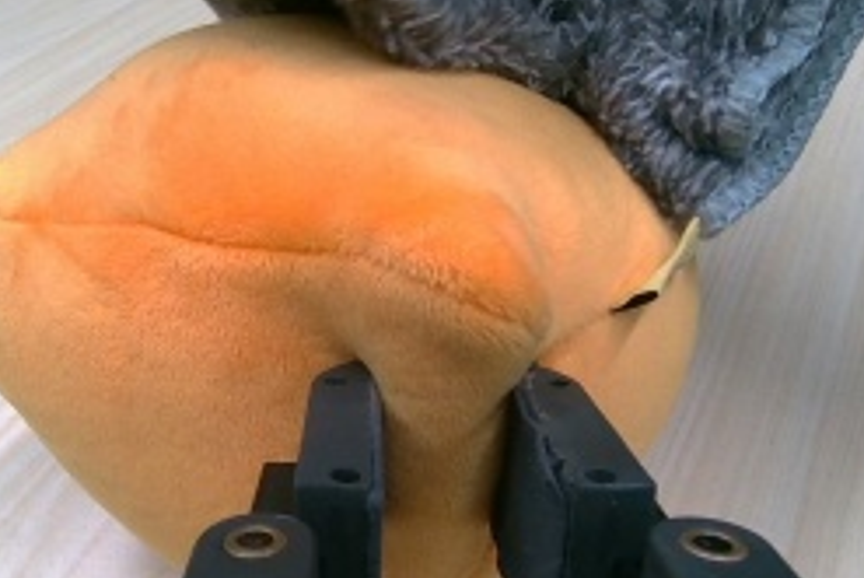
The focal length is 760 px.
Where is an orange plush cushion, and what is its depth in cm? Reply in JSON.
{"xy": [295, 208], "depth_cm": 11.0}
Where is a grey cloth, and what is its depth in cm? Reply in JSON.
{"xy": [690, 57], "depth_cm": 12.6}
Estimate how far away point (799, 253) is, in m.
0.24
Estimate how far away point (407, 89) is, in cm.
11.7
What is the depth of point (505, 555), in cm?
9.7
